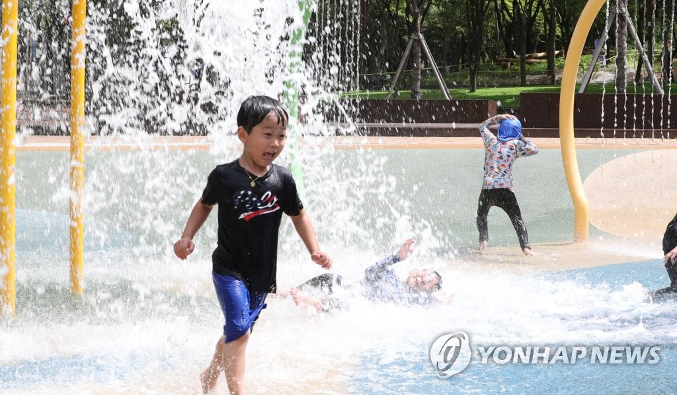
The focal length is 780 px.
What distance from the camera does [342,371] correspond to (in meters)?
4.15

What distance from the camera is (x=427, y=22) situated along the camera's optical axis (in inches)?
1738

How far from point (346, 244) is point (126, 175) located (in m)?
4.33

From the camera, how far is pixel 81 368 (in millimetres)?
4148

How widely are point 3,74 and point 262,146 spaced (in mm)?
2559

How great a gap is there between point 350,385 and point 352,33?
130ft

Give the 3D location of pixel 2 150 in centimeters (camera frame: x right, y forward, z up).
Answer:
(-217, 506, 31)

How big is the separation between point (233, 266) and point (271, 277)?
193 millimetres

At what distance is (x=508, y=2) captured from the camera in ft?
142

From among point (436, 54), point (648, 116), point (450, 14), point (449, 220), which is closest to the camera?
point (449, 220)

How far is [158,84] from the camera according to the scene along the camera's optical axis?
1702cm

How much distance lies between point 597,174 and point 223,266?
8945mm

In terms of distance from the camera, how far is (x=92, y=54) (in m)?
25.1

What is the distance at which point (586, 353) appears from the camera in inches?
174

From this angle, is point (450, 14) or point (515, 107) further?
point (450, 14)

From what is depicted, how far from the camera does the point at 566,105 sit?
8.34m

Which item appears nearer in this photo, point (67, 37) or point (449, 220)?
point (449, 220)

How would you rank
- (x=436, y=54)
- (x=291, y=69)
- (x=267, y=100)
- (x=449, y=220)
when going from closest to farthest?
(x=267, y=100)
(x=291, y=69)
(x=449, y=220)
(x=436, y=54)

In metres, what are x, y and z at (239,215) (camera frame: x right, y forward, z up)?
(-0.43, 3.40, -0.08)

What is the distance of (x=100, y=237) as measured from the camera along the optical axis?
8.30 metres

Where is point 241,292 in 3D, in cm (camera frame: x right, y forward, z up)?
(-42, 340, -41)

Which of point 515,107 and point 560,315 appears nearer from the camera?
point 560,315

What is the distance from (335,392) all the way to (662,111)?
16108 millimetres
